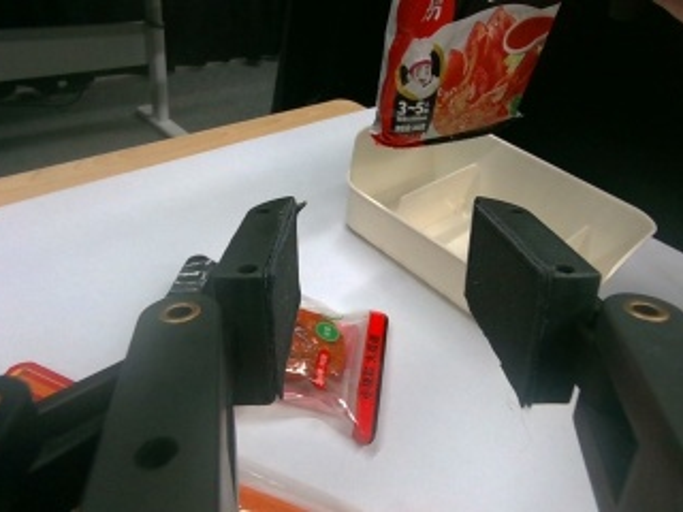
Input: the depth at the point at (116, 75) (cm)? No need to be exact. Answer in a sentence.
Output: The distance between the lens and the point at (116, 75) is 217 centimeters.
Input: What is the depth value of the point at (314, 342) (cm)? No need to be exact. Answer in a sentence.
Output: The distance from the camera to the point at (314, 342) is 30 centimeters.
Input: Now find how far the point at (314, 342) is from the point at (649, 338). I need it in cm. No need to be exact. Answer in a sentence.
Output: The distance of the point at (649, 338) from the point at (314, 342) is about 25 centimeters.
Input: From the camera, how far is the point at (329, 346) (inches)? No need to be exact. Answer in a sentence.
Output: The point at (329, 346) has a depth from the camera of 12 inches.
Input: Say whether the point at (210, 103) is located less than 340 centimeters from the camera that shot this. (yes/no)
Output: Yes
